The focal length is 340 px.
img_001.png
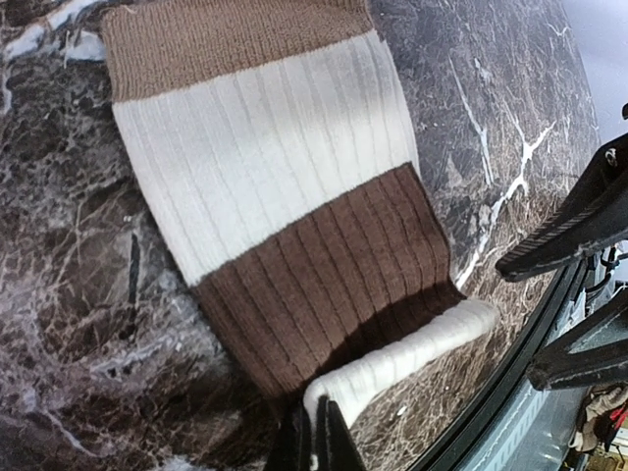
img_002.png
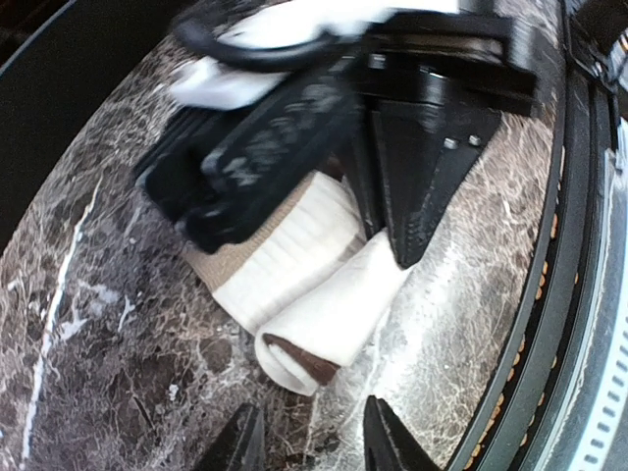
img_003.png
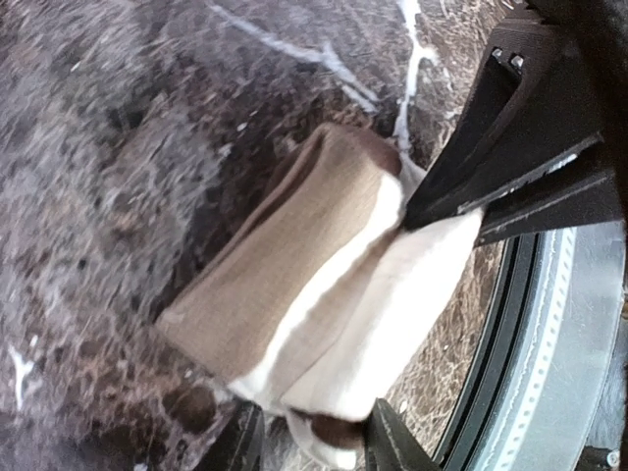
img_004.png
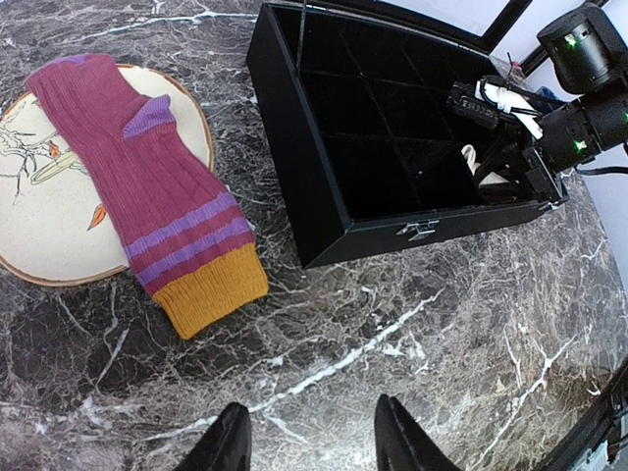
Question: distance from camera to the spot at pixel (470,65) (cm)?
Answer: 39.6cm

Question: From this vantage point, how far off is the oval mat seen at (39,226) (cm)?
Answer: 19.0cm

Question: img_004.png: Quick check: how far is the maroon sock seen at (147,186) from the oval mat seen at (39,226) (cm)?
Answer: 8.9cm

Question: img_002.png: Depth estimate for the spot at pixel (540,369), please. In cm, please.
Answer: 14.9cm

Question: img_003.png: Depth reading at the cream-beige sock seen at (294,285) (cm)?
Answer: 8.8cm

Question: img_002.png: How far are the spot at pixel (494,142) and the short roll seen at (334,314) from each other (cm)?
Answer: 16.0cm

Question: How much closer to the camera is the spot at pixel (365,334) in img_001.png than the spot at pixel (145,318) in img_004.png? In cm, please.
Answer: 10.5cm

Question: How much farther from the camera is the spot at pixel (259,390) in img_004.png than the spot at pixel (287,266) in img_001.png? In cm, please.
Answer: 12.5cm

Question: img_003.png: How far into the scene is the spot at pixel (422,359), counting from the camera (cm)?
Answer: 13.2cm

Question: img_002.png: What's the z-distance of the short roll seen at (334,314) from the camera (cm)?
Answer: 12.7cm

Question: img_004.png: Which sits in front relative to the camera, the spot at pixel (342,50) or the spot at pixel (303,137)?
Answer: The spot at pixel (303,137)

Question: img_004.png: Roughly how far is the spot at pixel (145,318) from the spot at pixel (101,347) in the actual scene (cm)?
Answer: 3.8cm

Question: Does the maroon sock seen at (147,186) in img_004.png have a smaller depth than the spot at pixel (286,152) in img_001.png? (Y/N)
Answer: N

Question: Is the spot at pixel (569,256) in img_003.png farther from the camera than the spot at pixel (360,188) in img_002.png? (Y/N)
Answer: Y

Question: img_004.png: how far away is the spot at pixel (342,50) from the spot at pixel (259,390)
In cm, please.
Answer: 32.2cm

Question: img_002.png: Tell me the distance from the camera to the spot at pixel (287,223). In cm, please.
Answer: 15.6cm

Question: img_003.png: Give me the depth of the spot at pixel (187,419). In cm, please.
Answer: 8.6cm

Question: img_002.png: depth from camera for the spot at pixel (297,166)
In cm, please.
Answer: 7.1cm

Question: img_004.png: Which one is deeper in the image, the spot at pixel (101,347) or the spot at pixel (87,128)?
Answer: The spot at pixel (87,128)

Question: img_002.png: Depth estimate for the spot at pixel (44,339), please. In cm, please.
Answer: 14.0cm

